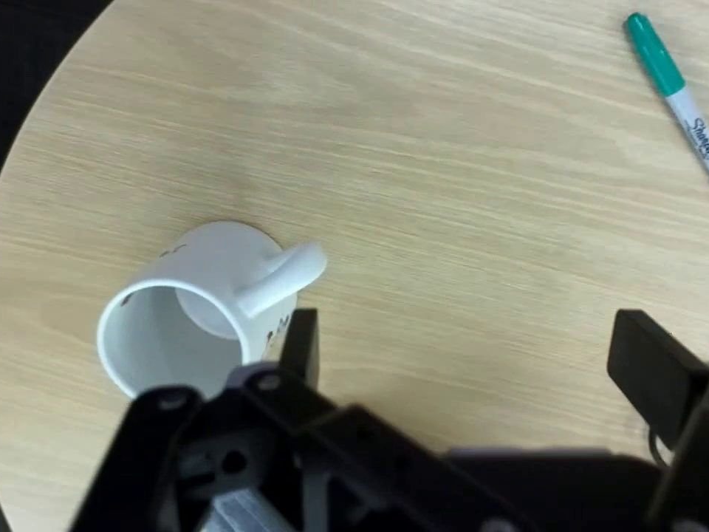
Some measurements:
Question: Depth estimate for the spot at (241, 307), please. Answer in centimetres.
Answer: About 30.4cm.

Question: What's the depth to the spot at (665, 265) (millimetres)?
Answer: It's about 364mm away.

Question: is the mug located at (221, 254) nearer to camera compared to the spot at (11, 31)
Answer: yes

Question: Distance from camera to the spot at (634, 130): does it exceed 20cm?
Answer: yes

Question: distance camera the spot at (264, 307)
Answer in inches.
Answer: 12.2in from the camera.

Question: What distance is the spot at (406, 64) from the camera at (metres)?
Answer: 0.340m from the camera.

